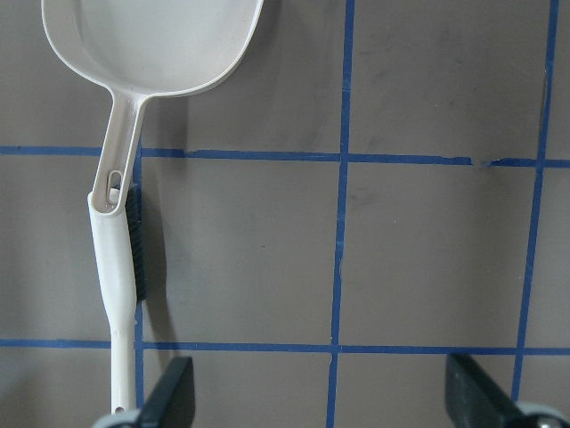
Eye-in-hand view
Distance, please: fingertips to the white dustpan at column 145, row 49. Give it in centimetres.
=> 42.9 centimetres from the fingertips.
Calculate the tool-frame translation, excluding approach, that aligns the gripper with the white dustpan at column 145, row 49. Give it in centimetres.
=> The gripper should go 17.4 centimetres left and 21.5 centimetres up.
